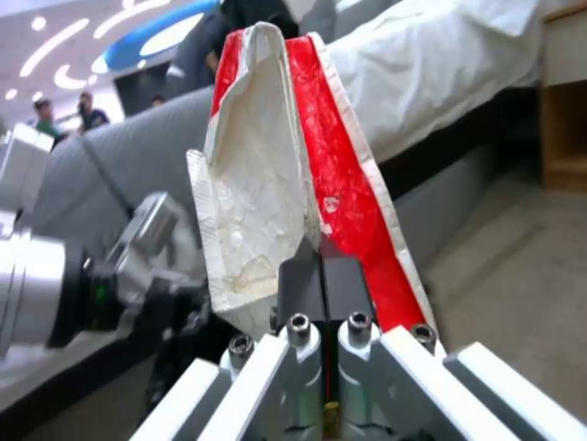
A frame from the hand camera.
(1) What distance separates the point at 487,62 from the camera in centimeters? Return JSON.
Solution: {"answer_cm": 86.8}
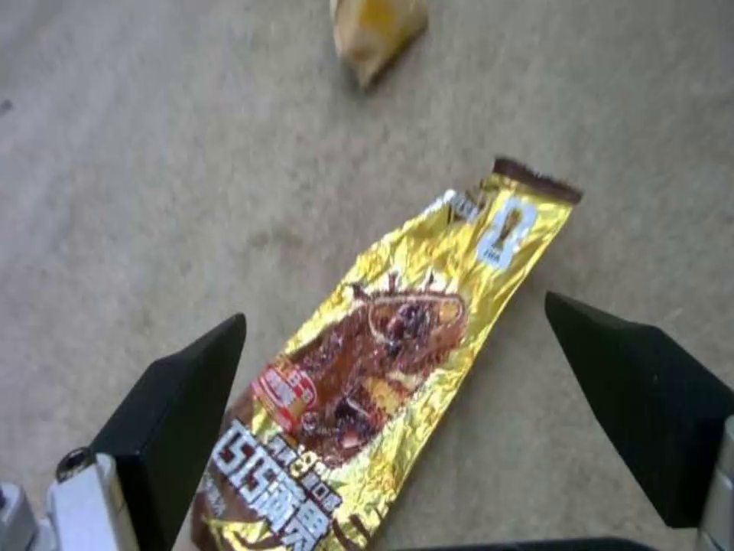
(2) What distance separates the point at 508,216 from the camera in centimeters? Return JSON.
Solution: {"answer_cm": 19.1}
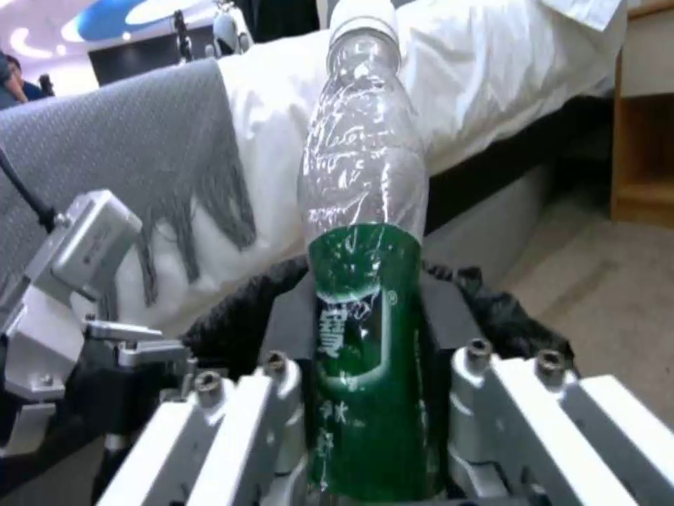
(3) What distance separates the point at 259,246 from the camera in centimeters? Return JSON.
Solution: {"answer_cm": 53.3}
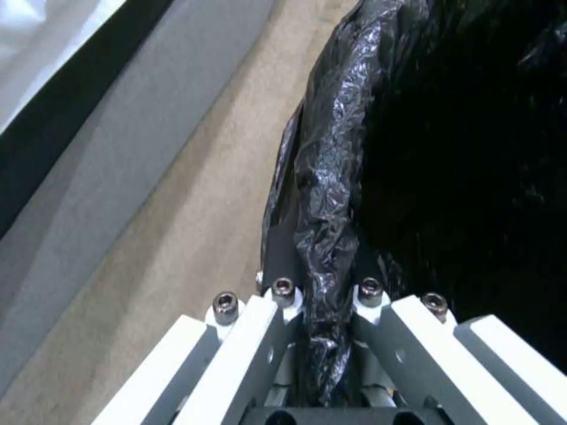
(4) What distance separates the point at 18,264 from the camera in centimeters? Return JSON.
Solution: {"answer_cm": 36.5}
